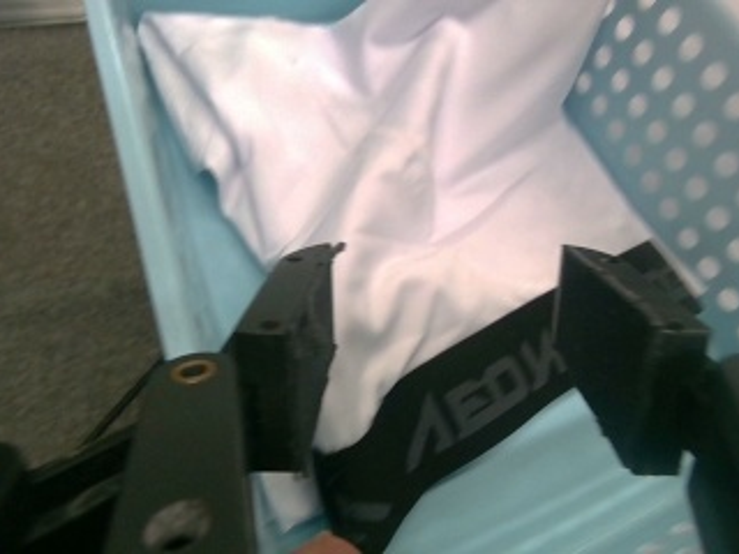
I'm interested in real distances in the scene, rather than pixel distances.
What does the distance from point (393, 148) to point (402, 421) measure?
0.10 m

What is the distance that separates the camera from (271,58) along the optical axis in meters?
0.22

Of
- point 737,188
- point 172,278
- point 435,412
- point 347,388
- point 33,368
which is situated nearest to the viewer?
point 172,278

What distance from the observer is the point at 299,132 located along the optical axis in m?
0.21

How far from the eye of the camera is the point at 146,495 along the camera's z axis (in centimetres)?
5.2

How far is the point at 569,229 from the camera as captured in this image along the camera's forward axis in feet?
0.72

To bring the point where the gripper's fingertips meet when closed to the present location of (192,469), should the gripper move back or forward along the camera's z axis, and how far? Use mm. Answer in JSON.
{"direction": "back", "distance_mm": 56}

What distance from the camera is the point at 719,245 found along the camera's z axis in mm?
197

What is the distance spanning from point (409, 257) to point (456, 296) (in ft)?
0.07

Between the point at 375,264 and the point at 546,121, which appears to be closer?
the point at 375,264

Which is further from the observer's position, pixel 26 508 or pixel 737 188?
pixel 737 188

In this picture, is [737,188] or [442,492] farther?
[737,188]

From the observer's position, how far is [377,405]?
149 mm

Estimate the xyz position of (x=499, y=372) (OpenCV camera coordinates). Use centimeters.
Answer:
(4.6, 3.3, 17.2)

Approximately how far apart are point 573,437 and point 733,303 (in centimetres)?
9.1

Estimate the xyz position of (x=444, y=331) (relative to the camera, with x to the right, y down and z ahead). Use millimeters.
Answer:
(26, 19, 171)

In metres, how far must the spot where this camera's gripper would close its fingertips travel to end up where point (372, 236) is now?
0.06

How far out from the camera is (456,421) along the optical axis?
0.539 ft

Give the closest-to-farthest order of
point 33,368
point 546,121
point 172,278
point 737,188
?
point 172,278, point 737,188, point 546,121, point 33,368

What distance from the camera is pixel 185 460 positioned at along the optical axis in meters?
0.06

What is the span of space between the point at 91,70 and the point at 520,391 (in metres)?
1.21

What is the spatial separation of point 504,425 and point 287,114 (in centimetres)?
14.9

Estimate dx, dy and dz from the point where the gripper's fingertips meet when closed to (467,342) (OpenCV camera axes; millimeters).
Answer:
(19, 21, 63)

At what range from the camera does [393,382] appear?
0.16 metres

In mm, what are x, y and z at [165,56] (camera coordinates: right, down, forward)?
(-85, -92, 213)

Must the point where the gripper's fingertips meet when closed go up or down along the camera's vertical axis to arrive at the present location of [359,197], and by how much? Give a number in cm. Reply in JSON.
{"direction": "up", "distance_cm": 2.9}

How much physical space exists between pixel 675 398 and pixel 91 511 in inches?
2.93
